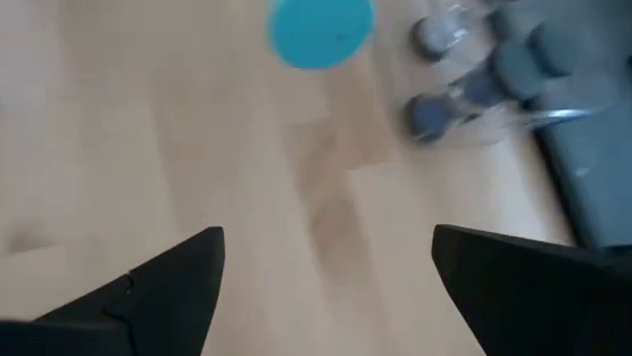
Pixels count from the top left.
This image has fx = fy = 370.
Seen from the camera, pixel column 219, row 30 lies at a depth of twelve inches.
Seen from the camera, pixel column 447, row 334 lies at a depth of twelve inches.
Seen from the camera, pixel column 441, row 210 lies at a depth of thirteen inches.
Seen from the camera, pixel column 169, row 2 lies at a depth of eleven inches.
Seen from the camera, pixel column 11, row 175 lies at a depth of eight inches.
